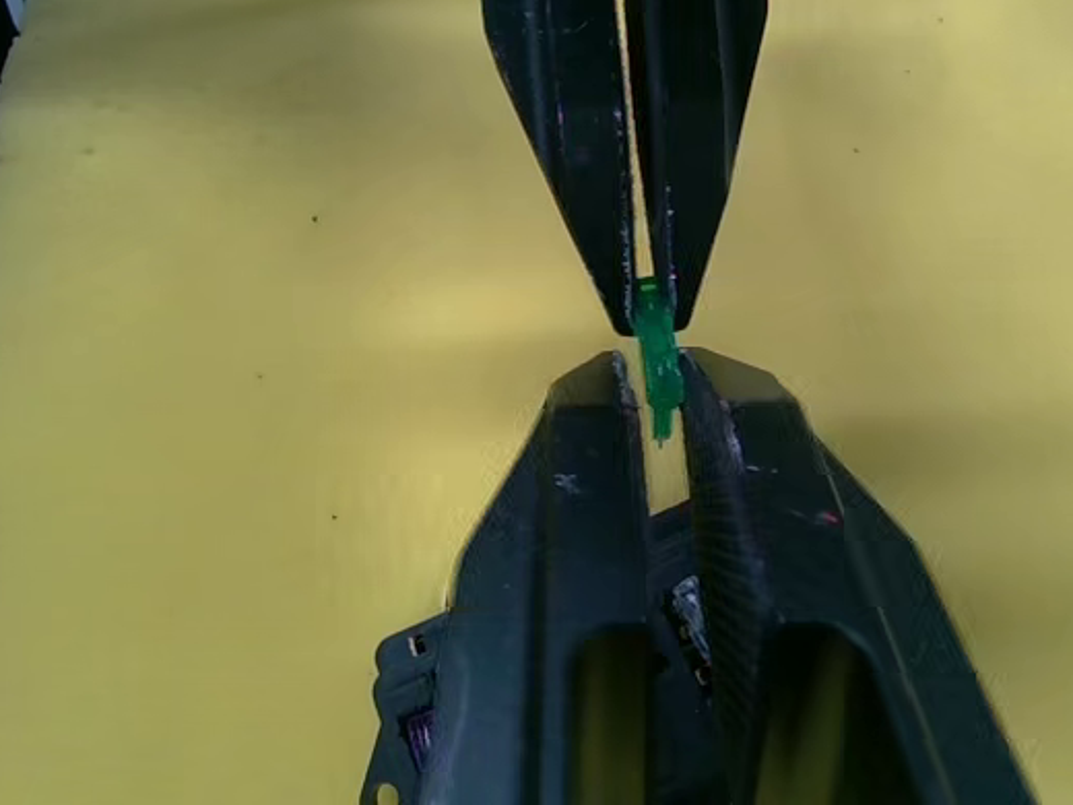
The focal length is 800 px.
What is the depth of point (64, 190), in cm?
21.0
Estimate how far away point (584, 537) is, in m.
0.064
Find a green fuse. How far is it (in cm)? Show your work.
Location: (665, 387)
Endpoints: (646, 278), (670, 429)
Size in pixels = √((670 − 646)² + (429 − 278)²) = 153 px
True size ≈ 1.8 cm
Depth = focal length × true size / size in pixels = 800 × 1.8 / 153 = 9.4 cm
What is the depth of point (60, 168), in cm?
21.4
